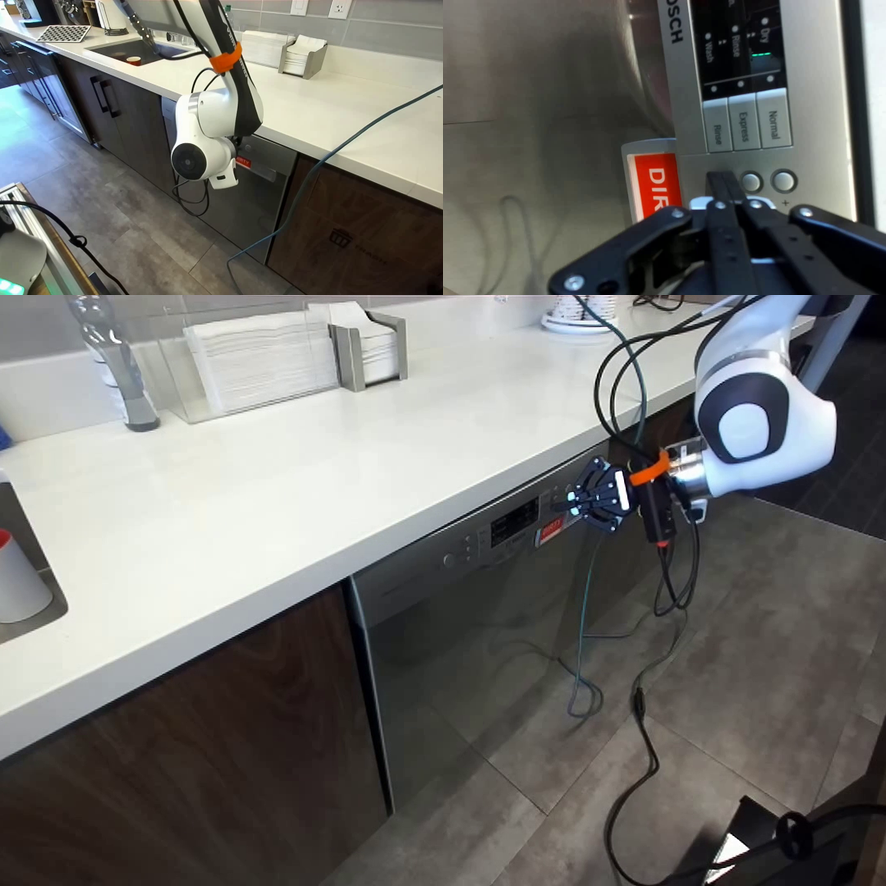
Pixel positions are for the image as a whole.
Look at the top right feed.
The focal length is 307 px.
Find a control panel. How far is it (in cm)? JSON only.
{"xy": [815, 125], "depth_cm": 15.6}
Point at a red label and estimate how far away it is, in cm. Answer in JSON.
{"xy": [658, 184], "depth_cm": 22.3}
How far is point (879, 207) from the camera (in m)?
0.150
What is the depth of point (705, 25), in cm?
17.5
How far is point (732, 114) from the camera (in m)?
0.174
